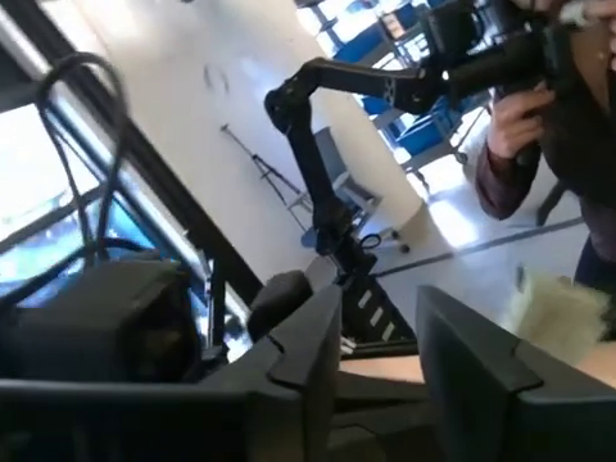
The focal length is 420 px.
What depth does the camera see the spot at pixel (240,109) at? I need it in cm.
Around 350.7cm
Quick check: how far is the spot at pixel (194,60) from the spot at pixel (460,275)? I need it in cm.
Around 264.4cm
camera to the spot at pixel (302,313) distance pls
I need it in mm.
Around 86mm
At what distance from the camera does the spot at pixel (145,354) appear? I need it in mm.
Around 142mm
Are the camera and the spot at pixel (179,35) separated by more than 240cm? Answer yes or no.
Yes
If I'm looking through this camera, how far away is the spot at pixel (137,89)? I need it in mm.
Around 3228mm
